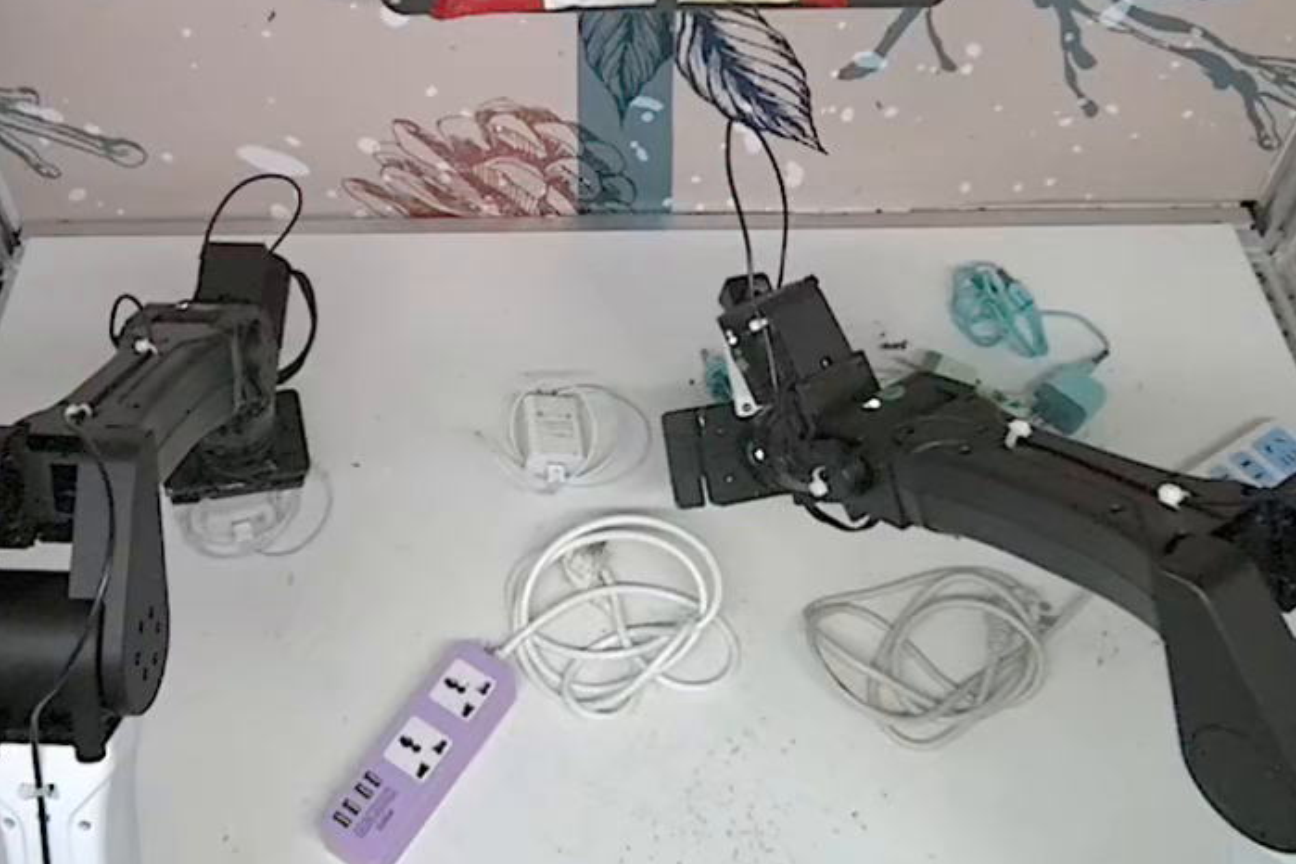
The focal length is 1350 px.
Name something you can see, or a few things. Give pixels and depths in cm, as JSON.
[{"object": "purple power strip", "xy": [418, 766], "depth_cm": 87.9}]
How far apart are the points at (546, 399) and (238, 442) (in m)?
0.281
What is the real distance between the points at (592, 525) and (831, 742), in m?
0.221
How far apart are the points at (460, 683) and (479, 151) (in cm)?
52.2
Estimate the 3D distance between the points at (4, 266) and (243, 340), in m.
0.594
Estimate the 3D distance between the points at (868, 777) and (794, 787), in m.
0.052
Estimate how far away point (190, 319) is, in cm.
78.7
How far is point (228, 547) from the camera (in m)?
1.014
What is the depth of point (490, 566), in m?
1.010
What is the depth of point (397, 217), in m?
1.290
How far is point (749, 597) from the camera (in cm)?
99.6
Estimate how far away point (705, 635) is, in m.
0.942
